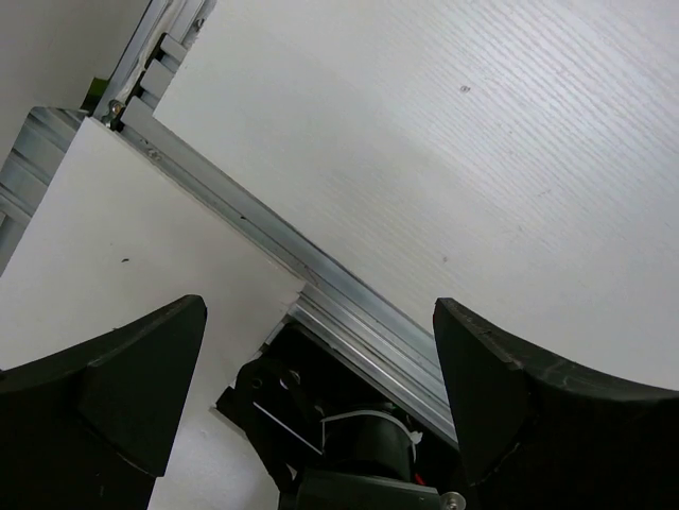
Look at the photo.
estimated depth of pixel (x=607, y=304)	26.0 cm
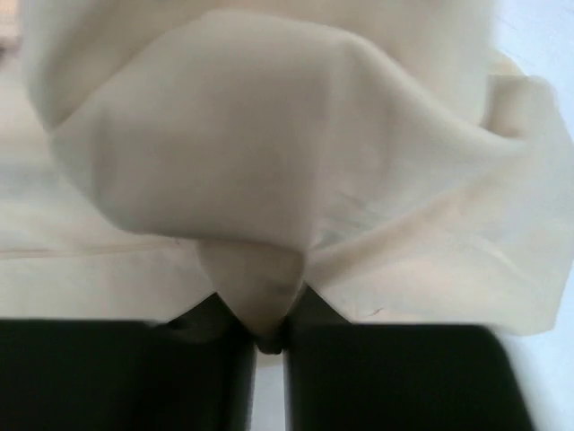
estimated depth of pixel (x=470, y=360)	3.1 cm
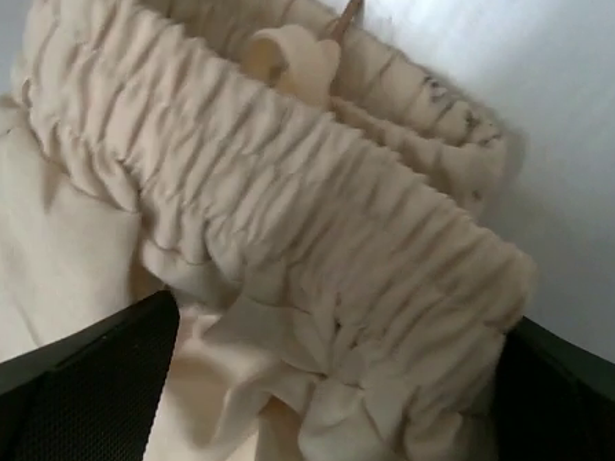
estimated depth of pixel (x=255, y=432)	13.3 cm
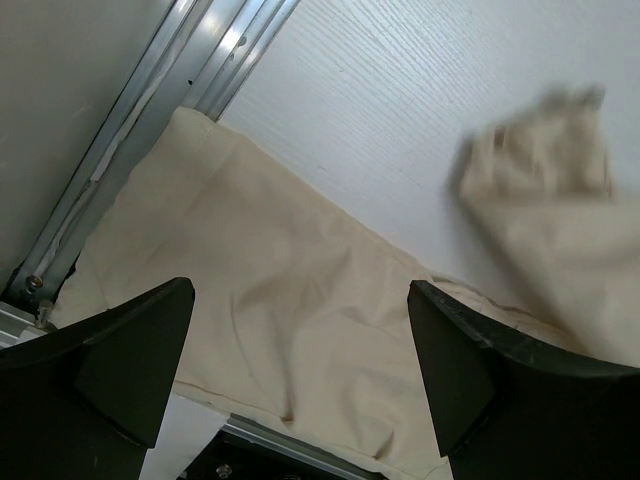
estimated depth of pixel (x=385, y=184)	29.8 cm
